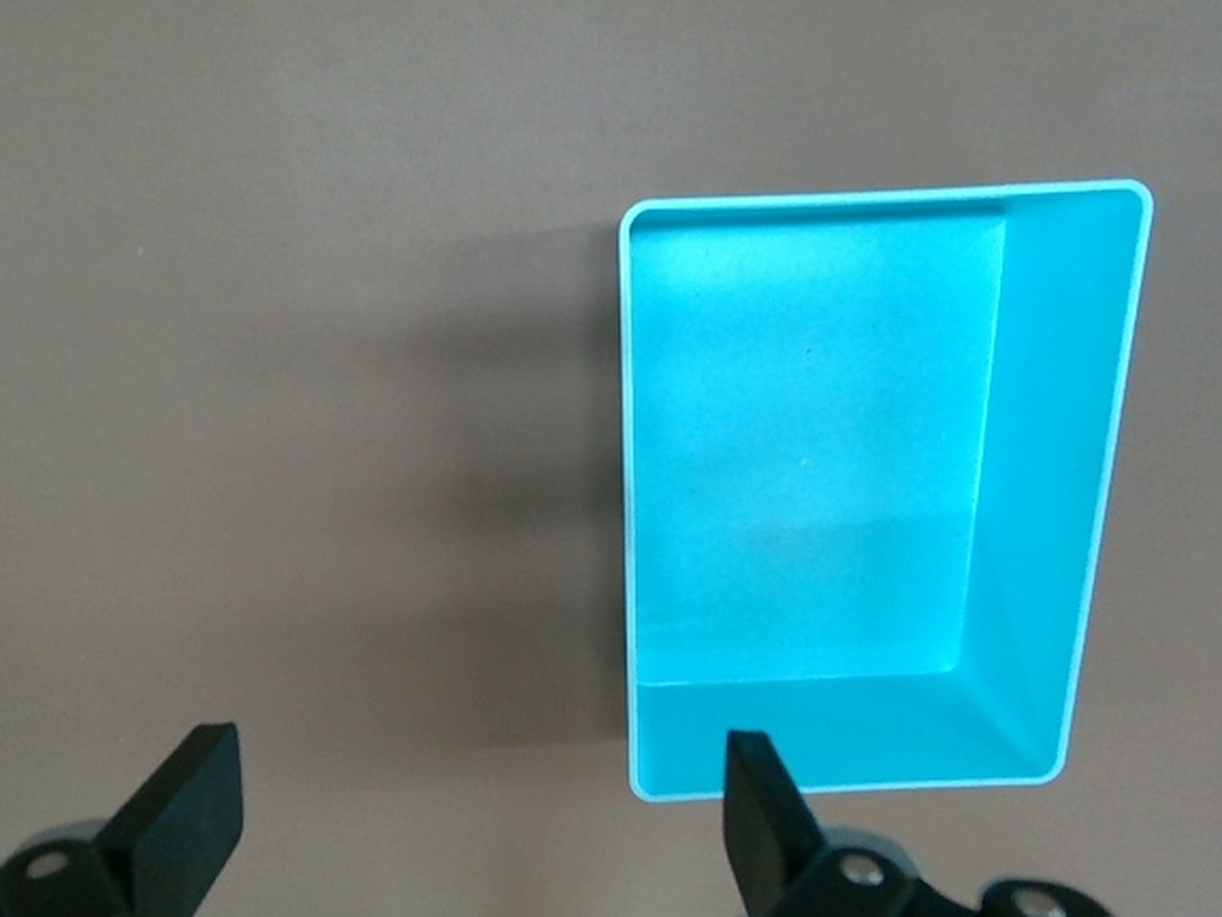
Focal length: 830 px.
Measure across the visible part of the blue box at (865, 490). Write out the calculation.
Physical span ≈ 25.1 cm
Endpoints: (626, 495), (1108, 486)
Apparent span = √((1108 - 626)² + (495 - 486)²) = 482 px
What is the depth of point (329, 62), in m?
0.442
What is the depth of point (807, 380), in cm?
49.1
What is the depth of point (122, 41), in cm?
43.8
